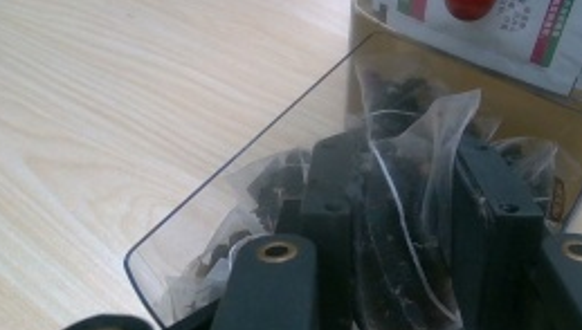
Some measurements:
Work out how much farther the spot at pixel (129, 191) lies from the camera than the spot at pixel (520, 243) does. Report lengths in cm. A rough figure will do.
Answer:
21
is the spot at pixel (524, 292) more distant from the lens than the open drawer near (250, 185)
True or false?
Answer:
false
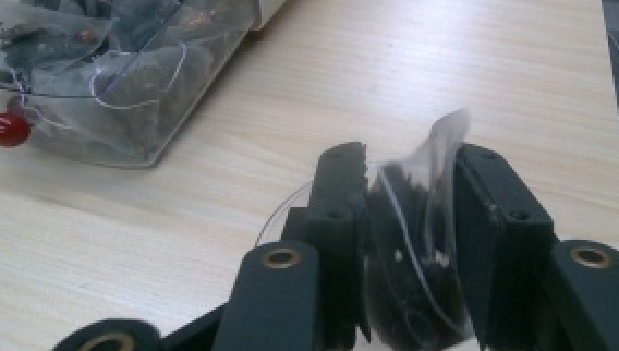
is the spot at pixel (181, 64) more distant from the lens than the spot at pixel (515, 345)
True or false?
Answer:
true
